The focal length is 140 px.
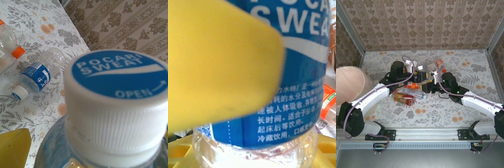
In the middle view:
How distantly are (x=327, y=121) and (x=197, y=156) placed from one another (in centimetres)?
23.7

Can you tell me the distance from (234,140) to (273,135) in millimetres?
15

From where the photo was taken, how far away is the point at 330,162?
54 millimetres

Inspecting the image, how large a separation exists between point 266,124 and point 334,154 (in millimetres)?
33

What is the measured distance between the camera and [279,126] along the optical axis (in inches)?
2.12

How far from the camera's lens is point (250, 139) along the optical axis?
5.3 cm

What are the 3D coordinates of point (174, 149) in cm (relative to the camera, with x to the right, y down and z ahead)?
(-3.7, 3.1, 6.4)

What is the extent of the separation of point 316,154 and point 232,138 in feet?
0.123

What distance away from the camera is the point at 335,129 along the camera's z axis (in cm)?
24.6

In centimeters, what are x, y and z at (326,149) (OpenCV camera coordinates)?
(3.5, 3.1, 6.4)

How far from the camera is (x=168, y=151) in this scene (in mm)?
62

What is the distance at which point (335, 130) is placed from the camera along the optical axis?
24.5 centimetres

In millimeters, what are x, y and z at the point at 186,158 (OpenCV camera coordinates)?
(-28, 32, 58)

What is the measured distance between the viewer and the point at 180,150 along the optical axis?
65mm

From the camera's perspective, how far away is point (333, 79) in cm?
29.8

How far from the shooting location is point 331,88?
0.775 ft
